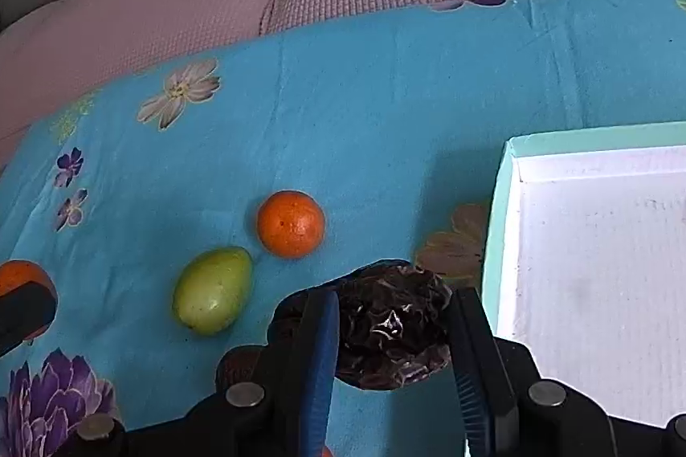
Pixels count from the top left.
Suppose someone at the camera is told the dark wrinkled fruit at [392, 303] is leftward of the green fruit at [214, 288]. Were they told the truth? Answer: No.
Which way, left or right in the image, would the dark wrinkled fruit at [392, 303] be shoved if the green fruit at [214, 288] were pushed straight into it? Answer: Right.
Leaving out the nearer of the green fruit at [214, 288] and the dark wrinkled fruit at [392, 303] to the camera, is the dark wrinkled fruit at [392, 303] the one left? Answer: No.
Would the dark wrinkled fruit at [392, 303] need a longer hook than the green fruit at [214, 288] to pull it in to the camera? Answer: No.
